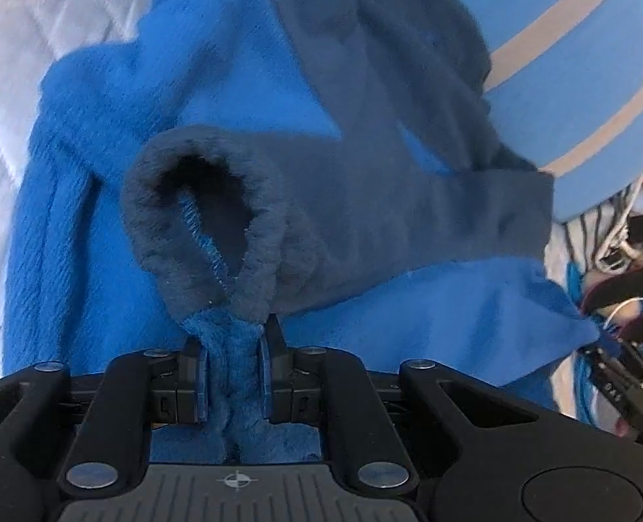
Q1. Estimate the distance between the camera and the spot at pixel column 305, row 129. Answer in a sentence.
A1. I'd say 22.1 cm.

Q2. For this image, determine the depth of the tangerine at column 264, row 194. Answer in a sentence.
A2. This photo doesn't show any tangerine.

